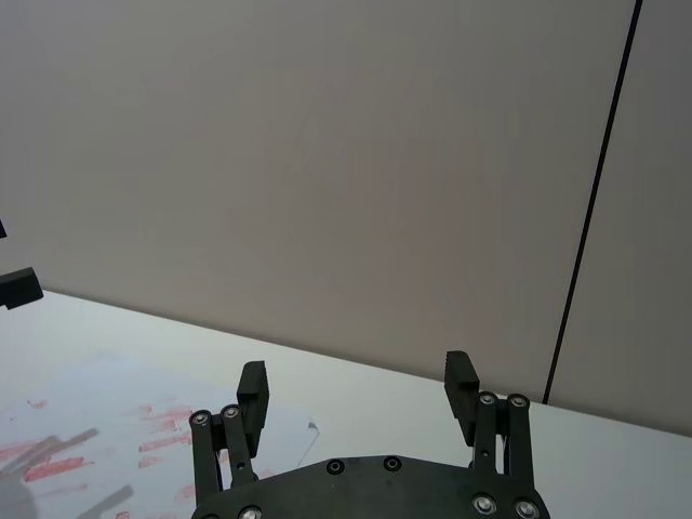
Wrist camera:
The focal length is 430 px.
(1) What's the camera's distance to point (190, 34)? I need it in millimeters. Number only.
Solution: 448
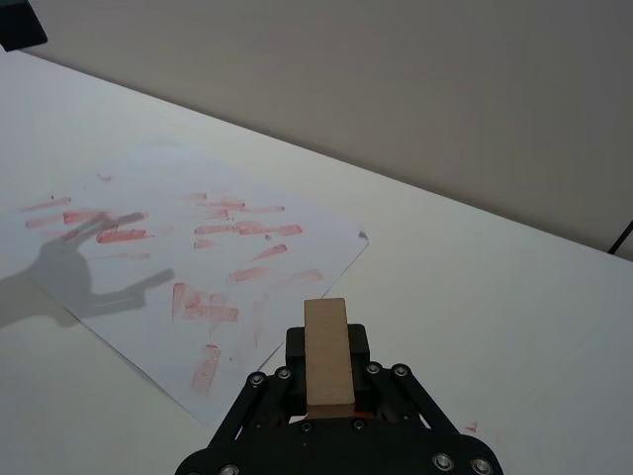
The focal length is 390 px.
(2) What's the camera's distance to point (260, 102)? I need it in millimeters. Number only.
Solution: 468
